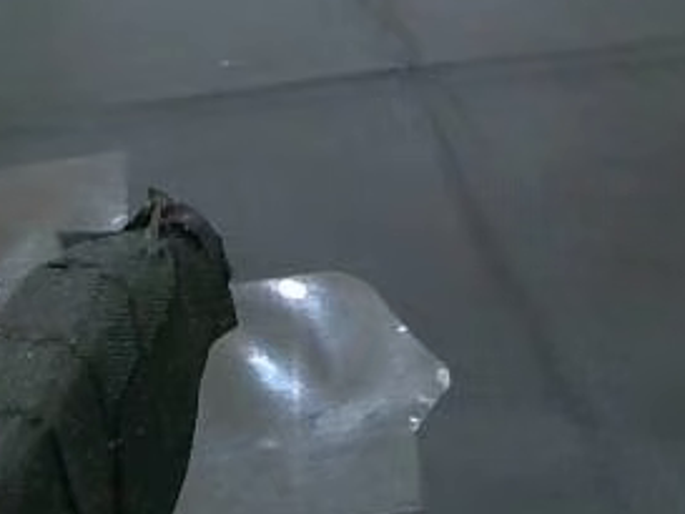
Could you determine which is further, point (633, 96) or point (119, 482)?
point (633, 96)

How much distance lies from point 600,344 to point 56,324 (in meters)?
0.131

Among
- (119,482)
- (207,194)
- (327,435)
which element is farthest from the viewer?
(207,194)

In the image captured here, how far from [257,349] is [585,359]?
0.059 meters

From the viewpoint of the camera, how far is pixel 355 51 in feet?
0.889

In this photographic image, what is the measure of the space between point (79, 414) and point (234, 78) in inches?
7.81

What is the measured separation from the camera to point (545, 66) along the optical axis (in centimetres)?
26.4

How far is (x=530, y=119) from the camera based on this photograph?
24.5cm

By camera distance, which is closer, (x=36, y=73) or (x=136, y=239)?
(x=136, y=239)

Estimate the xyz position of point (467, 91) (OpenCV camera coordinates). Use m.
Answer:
(0.032, -0.041, 0.255)

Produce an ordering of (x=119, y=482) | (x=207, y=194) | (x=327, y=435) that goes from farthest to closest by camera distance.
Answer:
(x=207, y=194) > (x=327, y=435) > (x=119, y=482)

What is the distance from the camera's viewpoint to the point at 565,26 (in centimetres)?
28.0

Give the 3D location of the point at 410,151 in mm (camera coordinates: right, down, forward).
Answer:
(16, -24, 237)

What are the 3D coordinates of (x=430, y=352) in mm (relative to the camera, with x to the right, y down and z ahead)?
(16, 17, 190)

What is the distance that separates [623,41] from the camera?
0.896 feet

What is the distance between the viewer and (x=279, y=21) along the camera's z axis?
0.931 feet

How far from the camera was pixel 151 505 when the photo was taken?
0.087 meters

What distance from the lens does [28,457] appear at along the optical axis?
0.220ft

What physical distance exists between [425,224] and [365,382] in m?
0.045

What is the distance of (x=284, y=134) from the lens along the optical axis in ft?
0.800

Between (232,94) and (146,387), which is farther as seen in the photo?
(232,94)

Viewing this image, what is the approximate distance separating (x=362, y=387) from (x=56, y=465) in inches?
4.56

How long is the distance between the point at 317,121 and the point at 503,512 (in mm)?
115
